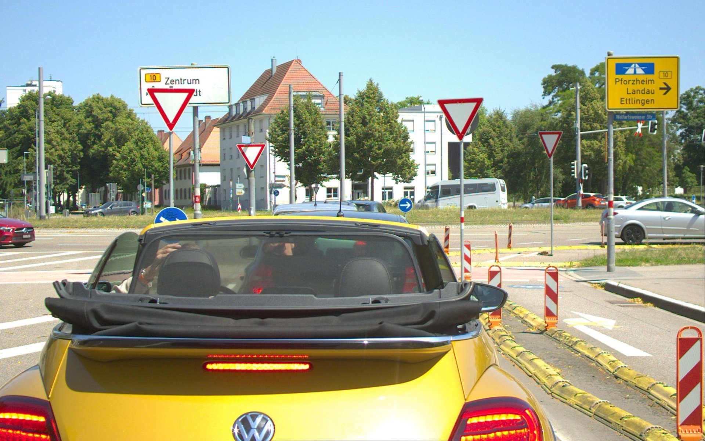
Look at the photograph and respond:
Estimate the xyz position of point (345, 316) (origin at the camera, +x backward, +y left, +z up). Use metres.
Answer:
(-3.80, 0.01, -0.30)

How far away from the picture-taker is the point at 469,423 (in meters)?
3.54

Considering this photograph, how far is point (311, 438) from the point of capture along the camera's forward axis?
3316mm

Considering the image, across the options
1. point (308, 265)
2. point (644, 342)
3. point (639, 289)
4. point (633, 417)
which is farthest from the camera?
point (639, 289)

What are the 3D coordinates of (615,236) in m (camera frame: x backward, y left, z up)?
(-35.70, -7.54, -0.56)

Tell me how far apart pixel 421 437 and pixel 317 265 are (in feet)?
4.49

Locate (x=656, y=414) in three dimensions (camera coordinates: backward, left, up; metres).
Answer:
(-9.11, -2.22, -1.42)

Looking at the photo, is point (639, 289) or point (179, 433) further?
point (639, 289)

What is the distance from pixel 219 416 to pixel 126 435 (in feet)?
0.83

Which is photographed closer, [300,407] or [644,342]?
[300,407]

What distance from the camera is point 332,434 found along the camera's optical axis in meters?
3.37

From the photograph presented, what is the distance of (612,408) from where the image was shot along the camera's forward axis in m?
9.05

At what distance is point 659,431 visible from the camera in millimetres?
7613

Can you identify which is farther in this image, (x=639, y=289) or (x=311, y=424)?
(x=639, y=289)

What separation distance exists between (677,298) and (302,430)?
51.8 feet

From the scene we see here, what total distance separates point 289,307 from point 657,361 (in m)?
8.29

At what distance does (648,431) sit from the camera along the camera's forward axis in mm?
7840

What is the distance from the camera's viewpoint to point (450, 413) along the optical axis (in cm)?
350

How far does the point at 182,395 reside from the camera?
11.4ft

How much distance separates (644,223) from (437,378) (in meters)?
34.9

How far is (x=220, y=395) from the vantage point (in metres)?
3.43

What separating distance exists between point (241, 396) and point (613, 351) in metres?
10.0

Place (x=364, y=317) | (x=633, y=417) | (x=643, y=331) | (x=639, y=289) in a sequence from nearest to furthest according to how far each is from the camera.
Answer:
1. (x=364, y=317)
2. (x=633, y=417)
3. (x=643, y=331)
4. (x=639, y=289)
